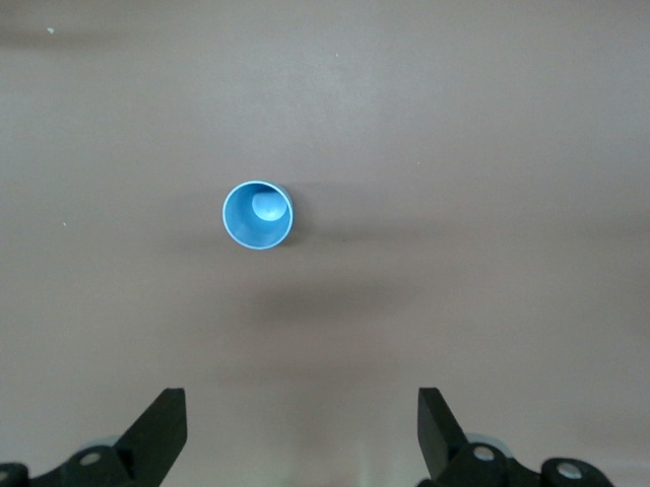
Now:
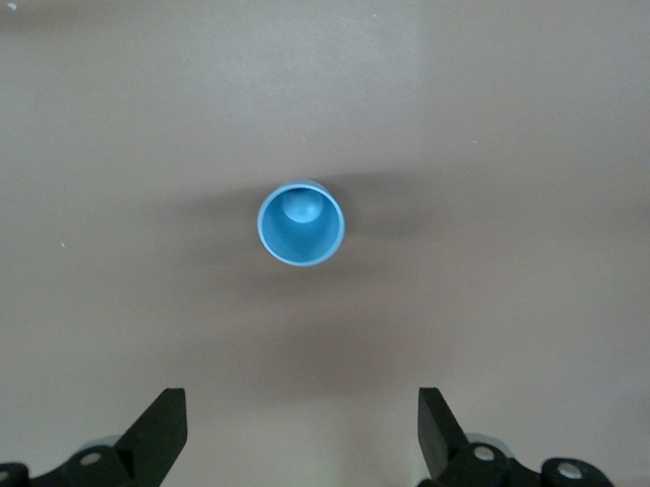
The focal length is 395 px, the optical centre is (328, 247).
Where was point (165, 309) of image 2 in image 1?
[144, 289]
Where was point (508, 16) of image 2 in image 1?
[446, 63]
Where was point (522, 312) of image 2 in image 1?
[462, 319]
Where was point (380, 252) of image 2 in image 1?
[335, 252]
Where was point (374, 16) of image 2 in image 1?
[336, 56]
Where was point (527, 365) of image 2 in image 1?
[467, 371]
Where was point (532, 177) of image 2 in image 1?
[469, 197]
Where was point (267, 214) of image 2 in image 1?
[233, 205]
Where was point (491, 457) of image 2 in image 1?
on the gripper
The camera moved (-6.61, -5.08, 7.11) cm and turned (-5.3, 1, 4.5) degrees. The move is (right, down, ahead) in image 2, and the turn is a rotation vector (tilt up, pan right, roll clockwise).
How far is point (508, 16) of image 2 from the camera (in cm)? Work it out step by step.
In image 1: (446, 63)
Lens distortion: small
With the camera's turn undone = (446, 63) rotated by (5.3, -1, -4.5) degrees = (427, 8)
Disparity in x = 427 − 508 = -81 px
Pixels from centre = 427 − 328 = 99 px
Depth = (focal length × move right − pixels from centre × move ahead) ÷ disparity = (395 × (-6.61) − 99 × 7.11) ÷ (-81) = (-2610.95 − 703.89) ÷ (-81) = -3314.84 ÷ (-81) = 40.9 cm
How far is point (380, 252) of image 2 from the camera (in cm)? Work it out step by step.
In image 1: (335, 252)
Lens distortion: small
With the camera's turn undone = (335, 252) rotated by (5.3, -1, -4.5) degrees = (327, 215)
Disparity in x = 327 − 380 = -53 px
Pixels from centre = 327 − 328 = -1 px
Depth = (focal length × move right − pixels from centre × move ahead) ÷ disparity = (395 × (-6.61) − (-1) × 7.11) ÷ (-53) = (-2610.95 − (-7.11)) ÷ (-53) = -2603.84 ÷ (-53) = 49.1 cm
